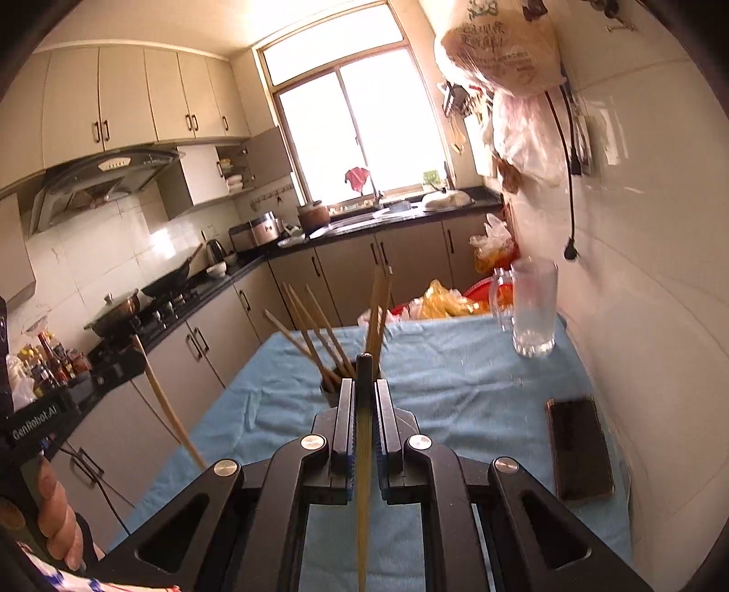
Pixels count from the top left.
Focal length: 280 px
**Question:** Is point (508, 187) in front of point (456, 236), as seen from the camera?
**Answer:** yes

**Question:** Which one is closer up, point (361, 406) or point (188, 348)?
**Answer:** point (361, 406)

**Question:** Is point (583, 325) located more distant from the camera compared to point (400, 127)?
**Answer:** no

**Question:** What's the 3D distance point (188, 348) to point (361, 406)?
**Answer:** approximately 50.1 inches

**Question:** camera to point (385, 82) distance pls
**Answer:** approximately 59.5 inches

**Question:** Let me check the distance from point (508, 187) to point (400, 127).
**Answer:** approximately 48.6 inches

